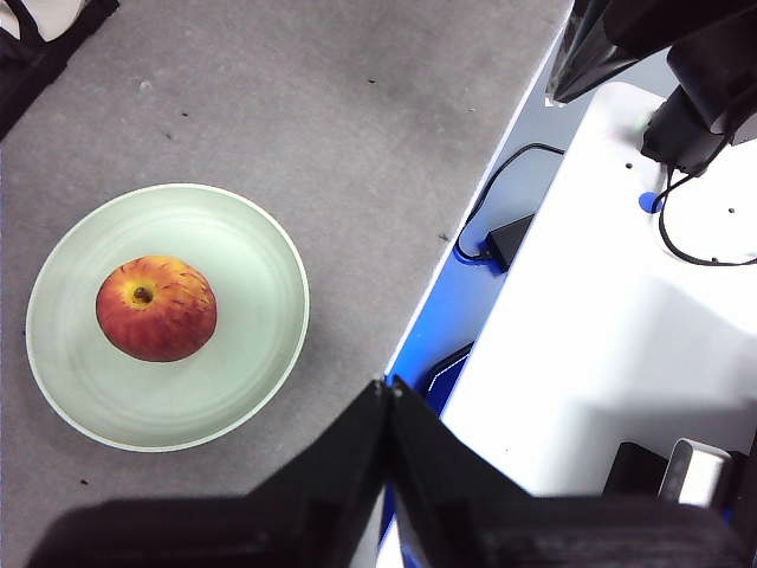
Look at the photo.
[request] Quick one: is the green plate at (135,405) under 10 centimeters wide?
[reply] no
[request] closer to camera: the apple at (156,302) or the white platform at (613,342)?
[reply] Going with the apple.
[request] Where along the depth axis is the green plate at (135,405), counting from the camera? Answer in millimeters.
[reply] Around 386 millimeters.
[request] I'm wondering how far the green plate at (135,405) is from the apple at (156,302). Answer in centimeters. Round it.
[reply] About 9 centimeters.
